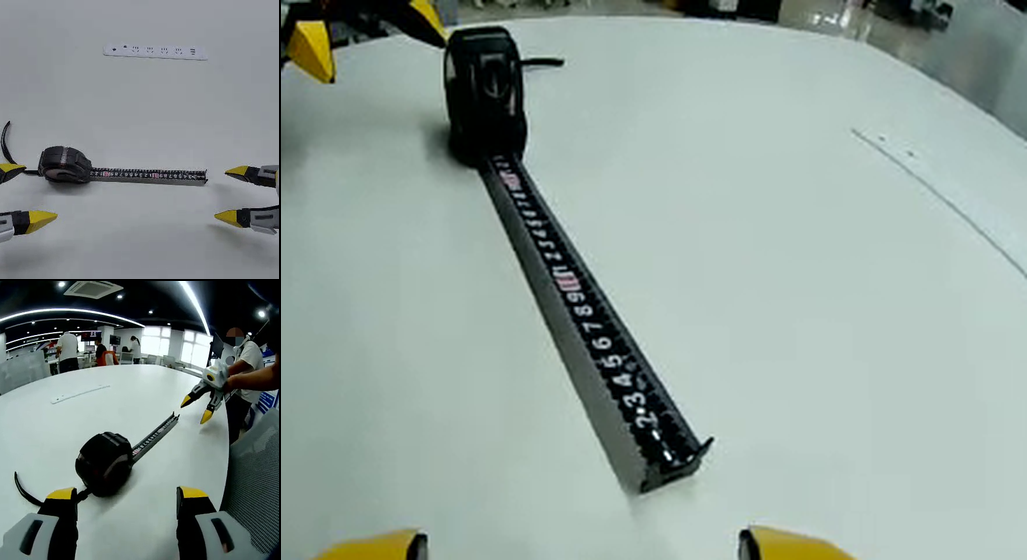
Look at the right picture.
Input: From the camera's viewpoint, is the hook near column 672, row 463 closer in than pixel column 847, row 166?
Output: yes
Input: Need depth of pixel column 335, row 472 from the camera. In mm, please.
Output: 145 millimeters
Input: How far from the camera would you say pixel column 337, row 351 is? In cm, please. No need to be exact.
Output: 18 centimeters
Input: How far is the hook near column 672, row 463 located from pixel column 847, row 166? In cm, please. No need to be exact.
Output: 34 centimeters
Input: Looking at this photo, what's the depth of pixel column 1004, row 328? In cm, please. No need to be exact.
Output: 28 centimeters
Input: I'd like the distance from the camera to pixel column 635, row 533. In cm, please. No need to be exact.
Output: 16 centimeters
